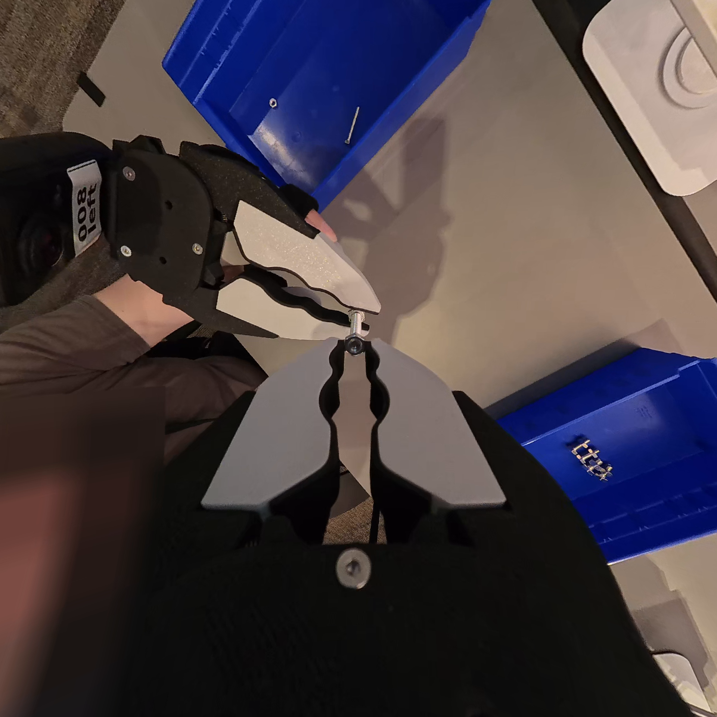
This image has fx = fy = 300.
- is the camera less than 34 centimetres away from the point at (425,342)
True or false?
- false
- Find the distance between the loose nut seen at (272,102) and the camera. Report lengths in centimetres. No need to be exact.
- 41 centimetres, roughly.
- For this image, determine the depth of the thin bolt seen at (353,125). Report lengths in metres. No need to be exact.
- 0.39 metres.
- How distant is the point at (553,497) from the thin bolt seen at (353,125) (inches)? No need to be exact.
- The distance is about 19 inches.
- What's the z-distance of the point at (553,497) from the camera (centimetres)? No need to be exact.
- Looks like 7 centimetres.
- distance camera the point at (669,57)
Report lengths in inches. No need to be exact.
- It's 13 inches away.
